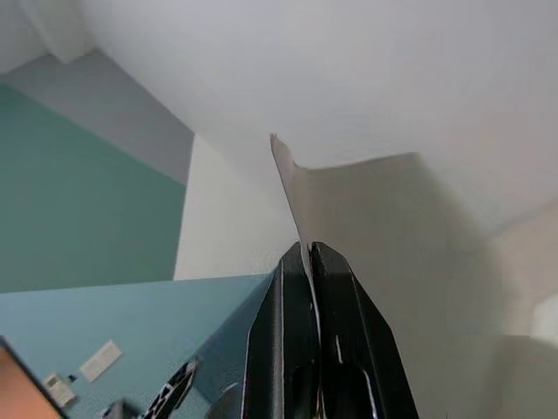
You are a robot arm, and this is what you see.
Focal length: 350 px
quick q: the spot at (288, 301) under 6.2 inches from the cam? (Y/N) Y
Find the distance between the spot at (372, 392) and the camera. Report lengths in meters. 0.062 meters
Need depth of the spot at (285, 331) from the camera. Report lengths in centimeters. 7.0 centimeters
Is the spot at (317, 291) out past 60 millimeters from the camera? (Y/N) Y
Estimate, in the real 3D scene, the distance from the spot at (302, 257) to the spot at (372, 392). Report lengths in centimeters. 3.9 centimeters
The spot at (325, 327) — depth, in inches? 2.9 inches
